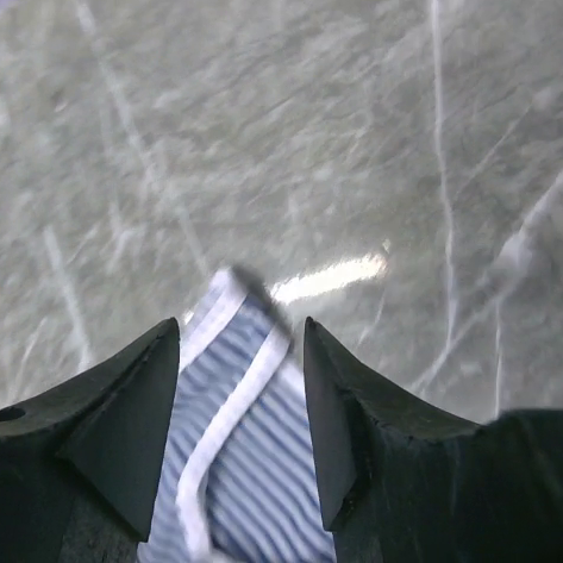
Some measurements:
Operator: Fingertips to the striped fabric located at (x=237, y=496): how far? Reply in plain English.
Robot: Looks like 6.5 inches.
